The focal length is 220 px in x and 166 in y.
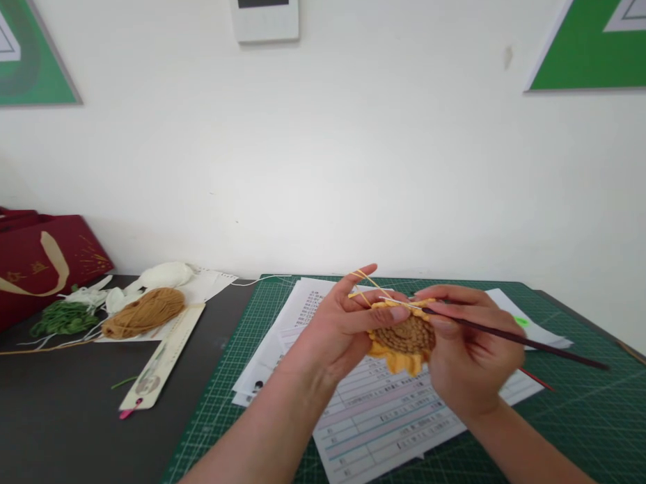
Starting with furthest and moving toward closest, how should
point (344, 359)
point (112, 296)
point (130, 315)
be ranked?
point (112, 296), point (130, 315), point (344, 359)

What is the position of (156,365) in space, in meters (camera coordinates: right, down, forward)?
(-0.240, 0.236, 0.304)

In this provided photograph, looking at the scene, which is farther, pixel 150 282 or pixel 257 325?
pixel 150 282

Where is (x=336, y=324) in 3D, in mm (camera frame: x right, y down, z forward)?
(11, 99, 206)

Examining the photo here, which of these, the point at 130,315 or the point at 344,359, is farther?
the point at 130,315

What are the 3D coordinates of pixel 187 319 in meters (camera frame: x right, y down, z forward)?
(-0.243, 0.186, 0.380)

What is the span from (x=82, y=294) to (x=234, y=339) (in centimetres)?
34.0

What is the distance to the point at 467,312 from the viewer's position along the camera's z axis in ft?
0.61

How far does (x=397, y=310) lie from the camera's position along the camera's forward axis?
0.707 feet

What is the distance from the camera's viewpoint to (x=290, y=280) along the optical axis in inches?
20.38

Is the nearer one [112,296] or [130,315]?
[130,315]

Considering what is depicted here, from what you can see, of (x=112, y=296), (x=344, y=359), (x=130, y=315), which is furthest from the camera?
(x=112, y=296)

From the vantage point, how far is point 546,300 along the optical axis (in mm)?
502

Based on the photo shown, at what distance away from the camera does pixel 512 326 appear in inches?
6.93

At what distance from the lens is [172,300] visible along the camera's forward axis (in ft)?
1.25

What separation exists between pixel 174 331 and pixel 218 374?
0.13 meters

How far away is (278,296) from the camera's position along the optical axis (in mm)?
460

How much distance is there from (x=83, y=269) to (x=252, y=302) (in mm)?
417

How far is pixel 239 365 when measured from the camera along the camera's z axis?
31.0cm

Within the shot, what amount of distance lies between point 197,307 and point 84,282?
0.32 meters

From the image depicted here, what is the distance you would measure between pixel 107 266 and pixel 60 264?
0.368ft

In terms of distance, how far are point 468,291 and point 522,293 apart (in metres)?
0.43

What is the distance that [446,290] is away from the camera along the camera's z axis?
21.0 centimetres
